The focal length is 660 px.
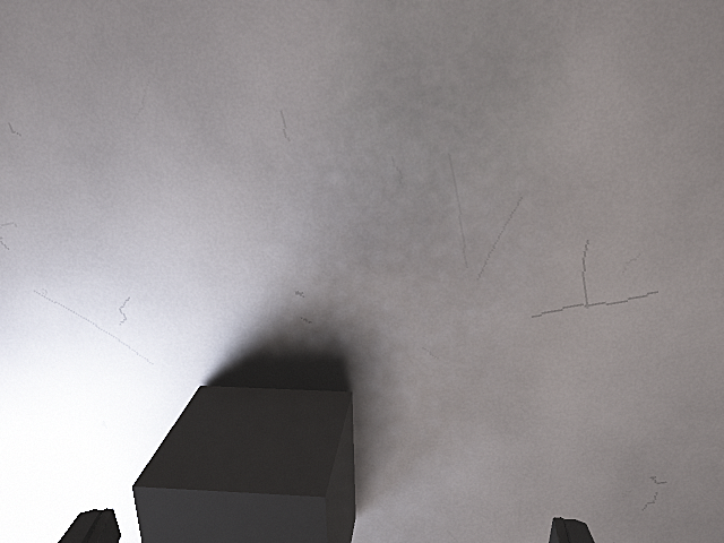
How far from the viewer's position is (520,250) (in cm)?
16.1

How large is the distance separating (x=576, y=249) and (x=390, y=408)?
0.07 m

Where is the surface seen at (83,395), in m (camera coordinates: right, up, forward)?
(-0.079, -0.035, 0.192)

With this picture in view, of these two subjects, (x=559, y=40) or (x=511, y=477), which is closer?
(x=559, y=40)

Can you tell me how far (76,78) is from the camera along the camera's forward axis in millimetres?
160

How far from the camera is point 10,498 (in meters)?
0.21

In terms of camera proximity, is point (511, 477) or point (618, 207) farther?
point (511, 477)

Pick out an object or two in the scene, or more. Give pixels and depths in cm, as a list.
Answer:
- block (252, 470): 15.1 cm

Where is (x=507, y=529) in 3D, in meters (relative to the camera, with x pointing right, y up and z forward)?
(0.042, -0.075, 0.192)

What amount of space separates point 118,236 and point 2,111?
4.0cm

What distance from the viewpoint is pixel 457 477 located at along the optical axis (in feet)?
0.61

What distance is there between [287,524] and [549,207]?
94mm

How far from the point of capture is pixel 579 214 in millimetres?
156

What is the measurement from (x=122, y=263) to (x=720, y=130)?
149mm

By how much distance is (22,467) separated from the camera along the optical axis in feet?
0.67

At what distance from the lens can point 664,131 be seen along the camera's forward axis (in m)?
0.15

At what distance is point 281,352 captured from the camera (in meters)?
0.18
